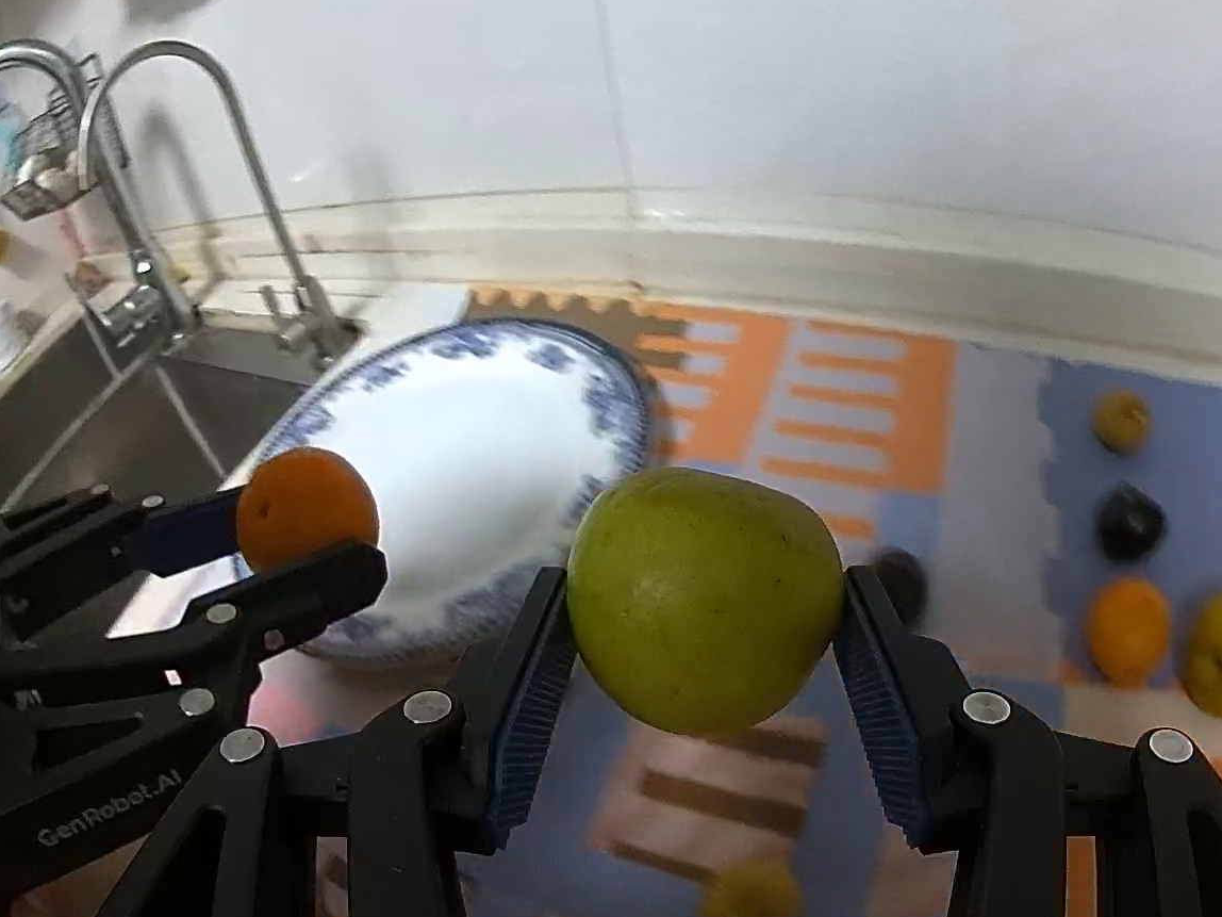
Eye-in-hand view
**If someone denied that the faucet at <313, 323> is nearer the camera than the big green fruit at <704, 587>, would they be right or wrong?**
right

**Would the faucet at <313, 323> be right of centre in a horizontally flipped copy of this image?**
yes

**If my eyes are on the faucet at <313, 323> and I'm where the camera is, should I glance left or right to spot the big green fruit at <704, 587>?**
right

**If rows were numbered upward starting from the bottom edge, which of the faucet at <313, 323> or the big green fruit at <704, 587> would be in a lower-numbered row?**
the big green fruit

